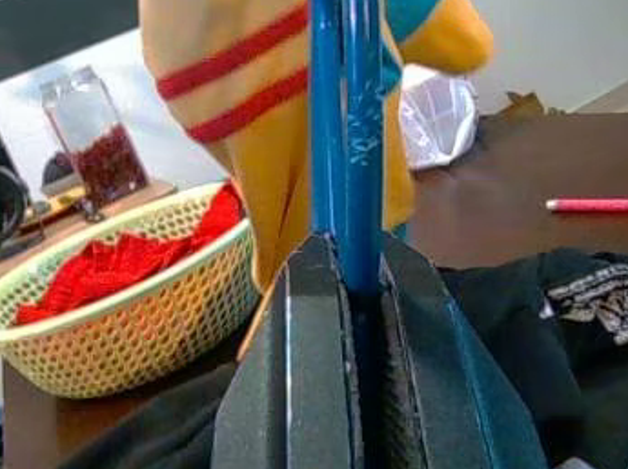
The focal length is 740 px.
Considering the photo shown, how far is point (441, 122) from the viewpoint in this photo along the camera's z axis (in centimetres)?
85.0

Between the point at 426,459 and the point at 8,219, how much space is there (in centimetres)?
126.7

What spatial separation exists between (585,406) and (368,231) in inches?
10.34

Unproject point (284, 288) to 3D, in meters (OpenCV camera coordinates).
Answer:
(-0.003, 0.006, 0.086)

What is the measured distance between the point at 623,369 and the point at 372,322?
0.302 meters

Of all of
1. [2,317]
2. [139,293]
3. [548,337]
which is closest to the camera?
[548,337]

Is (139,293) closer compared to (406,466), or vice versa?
(406,466)

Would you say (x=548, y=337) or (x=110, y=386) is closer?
(x=548, y=337)

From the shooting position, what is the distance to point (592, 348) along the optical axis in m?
0.358

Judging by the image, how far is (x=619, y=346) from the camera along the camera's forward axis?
0.360 meters

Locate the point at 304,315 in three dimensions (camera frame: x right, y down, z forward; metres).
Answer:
(-0.001, 0.009, 0.082)

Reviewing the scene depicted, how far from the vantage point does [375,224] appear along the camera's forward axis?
0.288ft

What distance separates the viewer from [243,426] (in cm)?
7.4

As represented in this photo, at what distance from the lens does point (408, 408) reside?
0.074m

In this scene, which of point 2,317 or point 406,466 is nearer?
point 406,466

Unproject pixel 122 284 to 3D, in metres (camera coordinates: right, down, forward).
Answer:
(-0.179, 0.046, 0.685)

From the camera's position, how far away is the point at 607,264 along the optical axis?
0.374 m

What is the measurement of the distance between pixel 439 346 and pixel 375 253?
0.046 ft

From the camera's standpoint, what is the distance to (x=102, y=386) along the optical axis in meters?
0.594

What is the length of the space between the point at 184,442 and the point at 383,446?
0.376 meters

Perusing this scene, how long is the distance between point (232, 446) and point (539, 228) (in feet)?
1.786

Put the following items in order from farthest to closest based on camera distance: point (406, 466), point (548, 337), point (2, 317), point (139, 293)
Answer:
point (2, 317) → point (139, 293) → point (548, 337) → point (406, 466)

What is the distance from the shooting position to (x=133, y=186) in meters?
1.340
